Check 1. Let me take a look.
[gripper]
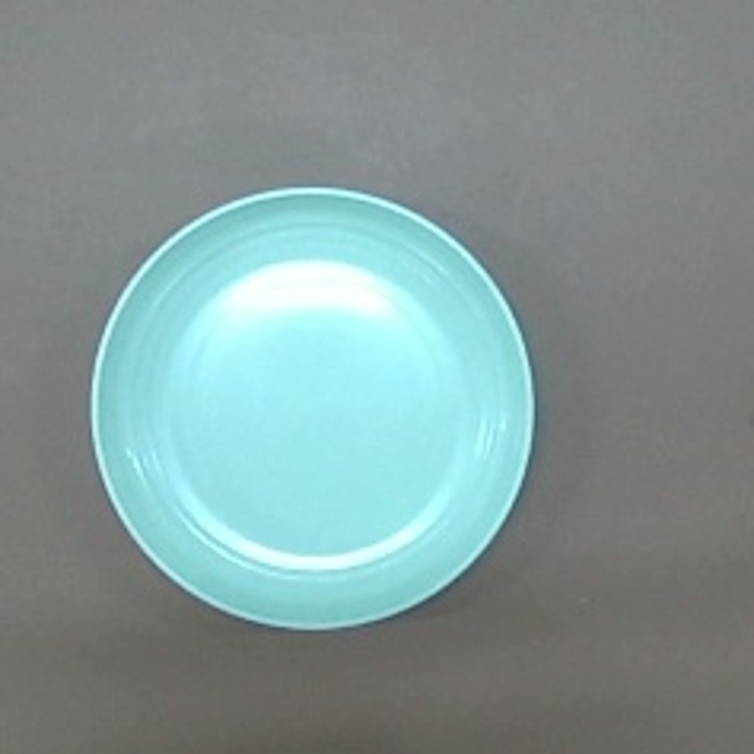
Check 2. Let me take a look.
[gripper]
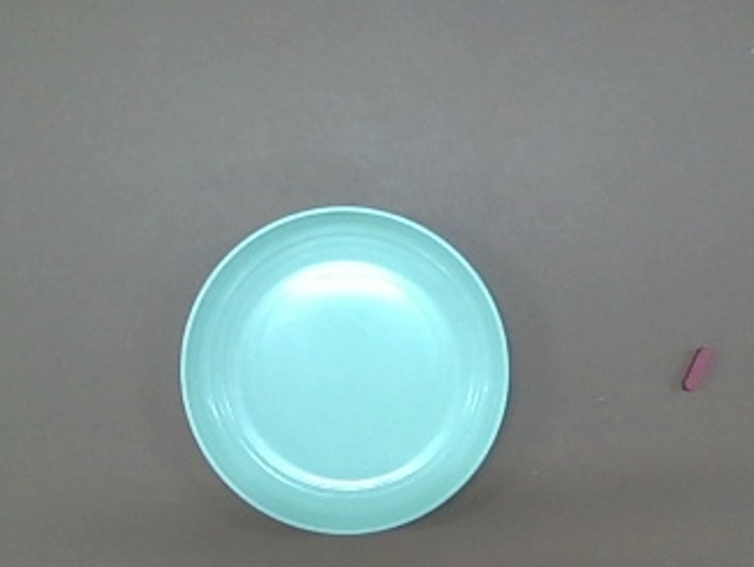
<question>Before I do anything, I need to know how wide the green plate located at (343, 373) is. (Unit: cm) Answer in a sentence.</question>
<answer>It's about 19.7 cm across.</answer>
